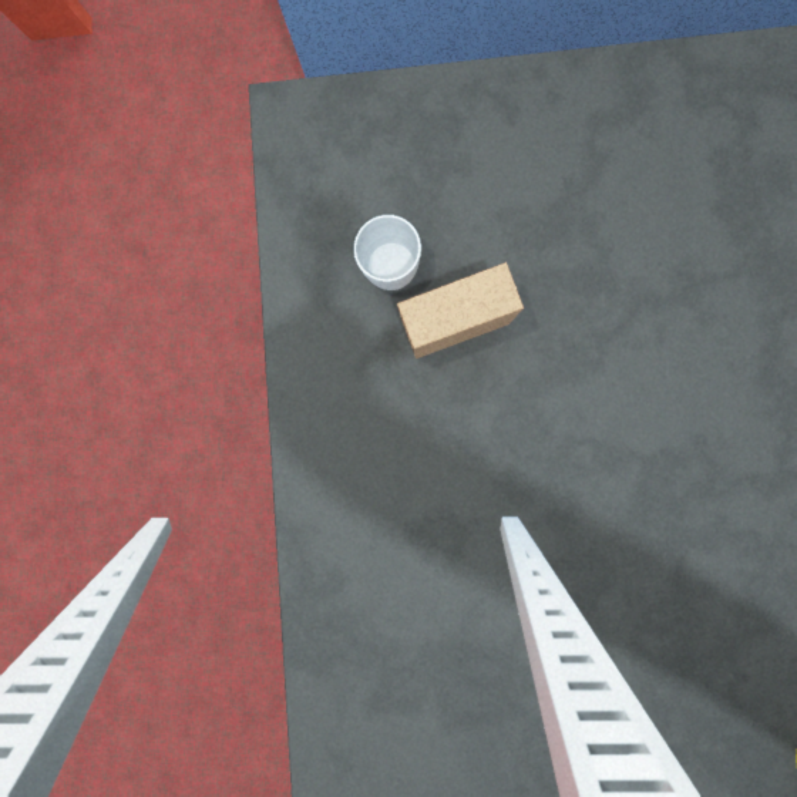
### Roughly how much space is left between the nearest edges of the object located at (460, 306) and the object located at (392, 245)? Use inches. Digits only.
1

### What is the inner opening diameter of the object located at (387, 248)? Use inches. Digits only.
2

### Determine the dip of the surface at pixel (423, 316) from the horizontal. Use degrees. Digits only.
0

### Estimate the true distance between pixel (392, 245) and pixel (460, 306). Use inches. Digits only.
5

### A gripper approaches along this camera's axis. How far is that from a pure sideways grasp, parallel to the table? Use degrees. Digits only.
86

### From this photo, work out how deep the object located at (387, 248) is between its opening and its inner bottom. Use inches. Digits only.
2

